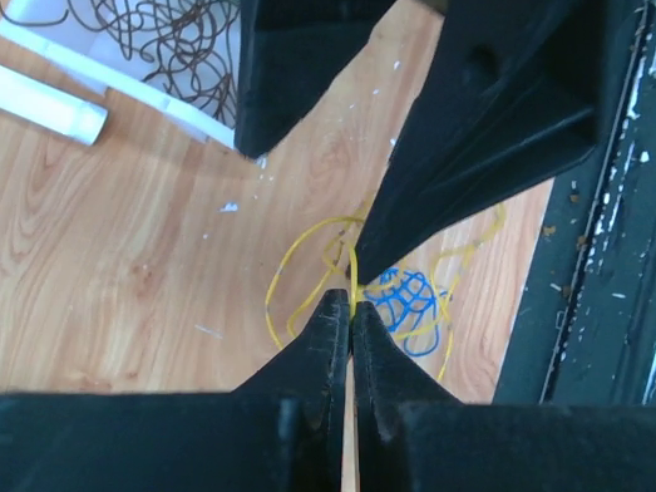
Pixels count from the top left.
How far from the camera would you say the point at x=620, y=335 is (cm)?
It's 37.8 centimetres away.
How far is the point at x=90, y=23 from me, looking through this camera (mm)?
Close to 377 millimetres.
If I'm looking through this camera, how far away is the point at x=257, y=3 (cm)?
14.7 centimetres or so.
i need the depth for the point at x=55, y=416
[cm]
Looks like 3.4 centimetres.
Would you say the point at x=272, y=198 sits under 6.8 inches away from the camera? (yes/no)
No.
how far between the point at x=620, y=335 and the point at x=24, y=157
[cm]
Just about 46.9 centimetres.
